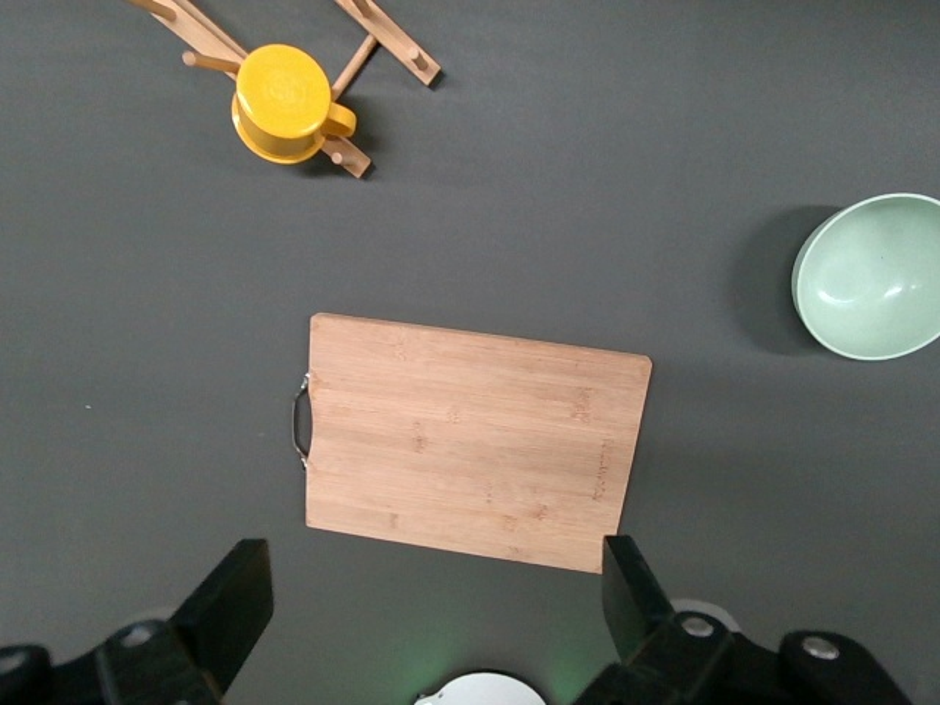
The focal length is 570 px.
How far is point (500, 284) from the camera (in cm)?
53.8
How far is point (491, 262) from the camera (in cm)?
53.4
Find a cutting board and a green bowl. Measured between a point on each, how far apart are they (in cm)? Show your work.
Cutting board: pixel (478, 444), depth ≈ 57.2 cm
Green bowl: pixel (867, 270), depth ≈ 49.4 cm
Offset in the image plane ≈ 37.7 cm
Depth offset = 57.2 − 49.4 = 7.8 cm
Distance = √(offset in the image plane² + depth offset²) = √(37.7² + 7.8²) = 38.5 cm
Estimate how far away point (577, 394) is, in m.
0.548
